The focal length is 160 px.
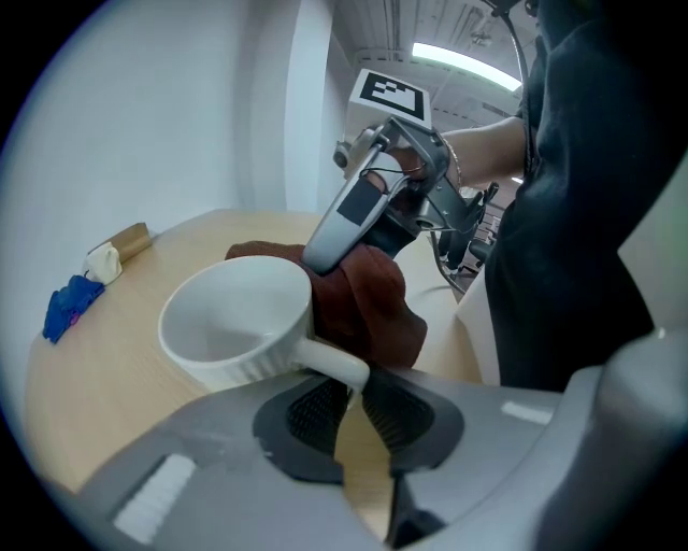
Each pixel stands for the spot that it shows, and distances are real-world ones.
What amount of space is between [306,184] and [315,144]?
303 millimetres

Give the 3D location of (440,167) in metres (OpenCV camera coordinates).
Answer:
(0.069, -0.081, 0.096)

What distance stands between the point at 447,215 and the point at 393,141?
0.08 metres

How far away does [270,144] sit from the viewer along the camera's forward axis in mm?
697

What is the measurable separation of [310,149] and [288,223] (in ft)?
2.68

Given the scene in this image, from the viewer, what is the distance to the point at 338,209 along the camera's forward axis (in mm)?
101

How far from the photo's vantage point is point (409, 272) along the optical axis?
294 mm

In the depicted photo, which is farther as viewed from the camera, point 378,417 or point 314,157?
point 314,157

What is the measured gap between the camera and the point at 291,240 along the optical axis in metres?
0.38

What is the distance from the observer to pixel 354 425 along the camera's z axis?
0.10 metres

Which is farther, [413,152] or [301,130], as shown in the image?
[301,130]

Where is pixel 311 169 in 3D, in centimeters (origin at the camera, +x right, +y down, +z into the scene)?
(-24.8, -76.5, 100.8)

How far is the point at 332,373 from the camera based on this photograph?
0.282 feet

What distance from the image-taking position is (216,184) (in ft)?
2.08

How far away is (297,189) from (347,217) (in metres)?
1.05

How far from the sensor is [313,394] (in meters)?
0.07

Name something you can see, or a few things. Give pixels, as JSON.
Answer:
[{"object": "brown cloth", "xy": [363, 304]}, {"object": "mug", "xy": [230, 322]}]

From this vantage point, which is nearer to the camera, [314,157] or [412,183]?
[412,183]
